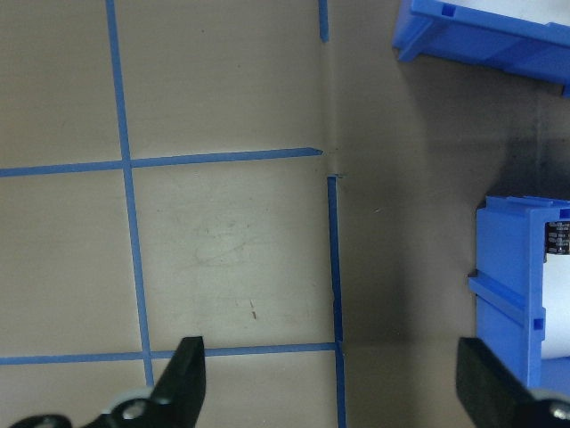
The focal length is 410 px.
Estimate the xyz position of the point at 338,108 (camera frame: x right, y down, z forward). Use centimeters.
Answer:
(5.7, -12.1, 47.1)

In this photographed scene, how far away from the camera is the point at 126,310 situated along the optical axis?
1.663 ft

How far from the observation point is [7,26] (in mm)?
471

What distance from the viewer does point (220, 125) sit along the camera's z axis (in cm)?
47.7

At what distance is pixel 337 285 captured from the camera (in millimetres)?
495

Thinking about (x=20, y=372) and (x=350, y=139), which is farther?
(x=20, y=372)

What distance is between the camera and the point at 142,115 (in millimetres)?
479

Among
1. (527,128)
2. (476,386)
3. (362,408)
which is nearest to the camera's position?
(476,386)

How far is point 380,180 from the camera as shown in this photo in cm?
47.9

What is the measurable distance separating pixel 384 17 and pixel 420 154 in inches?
6.21

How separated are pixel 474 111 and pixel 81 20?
458 mm

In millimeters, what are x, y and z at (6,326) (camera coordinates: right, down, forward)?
(-354, 141, 515)

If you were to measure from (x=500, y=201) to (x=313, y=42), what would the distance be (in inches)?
10.60

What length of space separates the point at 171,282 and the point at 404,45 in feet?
1.24

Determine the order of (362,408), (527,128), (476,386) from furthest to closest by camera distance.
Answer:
(362,408) → (527,128) → (476,386)

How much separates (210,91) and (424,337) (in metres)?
0.39

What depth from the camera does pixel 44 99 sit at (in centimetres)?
48.0

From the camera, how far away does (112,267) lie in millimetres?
501

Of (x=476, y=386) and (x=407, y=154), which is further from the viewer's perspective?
(x=407, y=154)

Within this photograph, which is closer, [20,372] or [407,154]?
[407,154]

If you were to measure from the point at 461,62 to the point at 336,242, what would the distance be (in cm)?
24.6

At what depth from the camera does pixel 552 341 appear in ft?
1.57

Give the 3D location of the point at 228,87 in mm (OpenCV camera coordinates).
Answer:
(-69, -145, 472)
